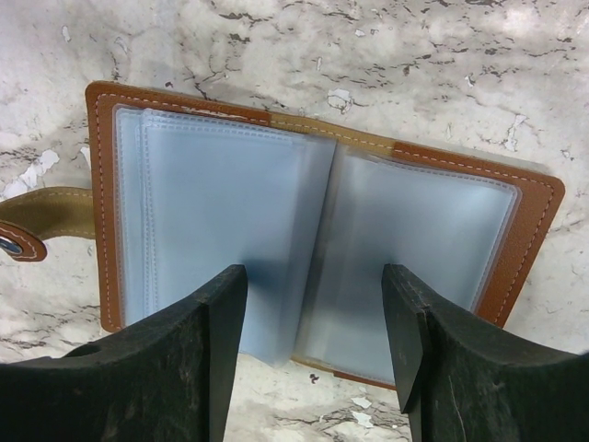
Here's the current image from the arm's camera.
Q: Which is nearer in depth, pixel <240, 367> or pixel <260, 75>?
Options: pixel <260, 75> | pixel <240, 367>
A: pixel <260, 75>
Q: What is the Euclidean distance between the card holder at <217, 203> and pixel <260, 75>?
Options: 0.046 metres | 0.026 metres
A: 0.046 metres
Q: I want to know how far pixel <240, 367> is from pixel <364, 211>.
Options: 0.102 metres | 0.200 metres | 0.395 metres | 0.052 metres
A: 0.102 metres
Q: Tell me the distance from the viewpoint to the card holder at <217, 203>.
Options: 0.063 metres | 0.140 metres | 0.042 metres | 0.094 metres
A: 0.140 metres
